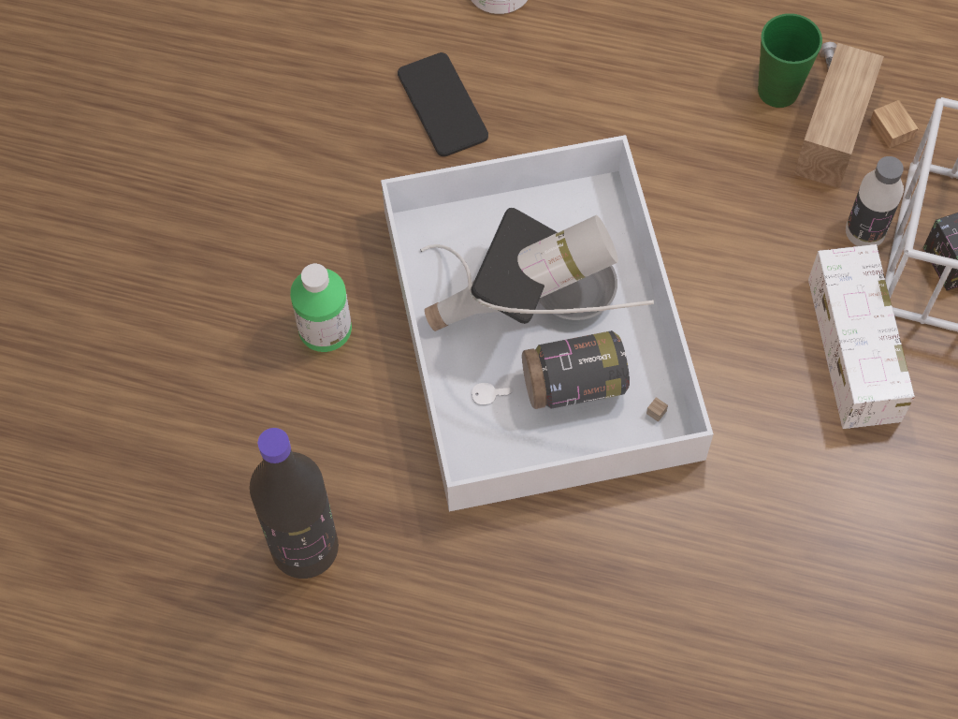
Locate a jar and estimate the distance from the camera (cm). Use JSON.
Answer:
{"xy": [575, 370], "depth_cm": 194.1}

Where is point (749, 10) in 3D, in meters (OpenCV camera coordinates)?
(0.353, -0.454, 2.245)

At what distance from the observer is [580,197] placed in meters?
2.122

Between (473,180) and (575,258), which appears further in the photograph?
(473,180)

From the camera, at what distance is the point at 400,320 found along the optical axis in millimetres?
2054

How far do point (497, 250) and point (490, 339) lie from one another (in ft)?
0.391

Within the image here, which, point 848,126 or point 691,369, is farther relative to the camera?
point 848,126

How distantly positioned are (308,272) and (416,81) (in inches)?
14.98

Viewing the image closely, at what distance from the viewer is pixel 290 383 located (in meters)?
2.020

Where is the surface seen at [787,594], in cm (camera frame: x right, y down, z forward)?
(34.1, 26.0, 190.4)

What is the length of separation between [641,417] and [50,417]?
68.7 centimetres

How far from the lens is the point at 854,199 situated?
2121 millimetres

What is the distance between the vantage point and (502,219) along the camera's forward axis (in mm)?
2011

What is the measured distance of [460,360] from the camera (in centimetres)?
202.7

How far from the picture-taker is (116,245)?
82.75 inches

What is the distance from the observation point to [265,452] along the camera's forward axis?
5.436ft

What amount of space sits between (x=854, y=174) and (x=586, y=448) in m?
0.503
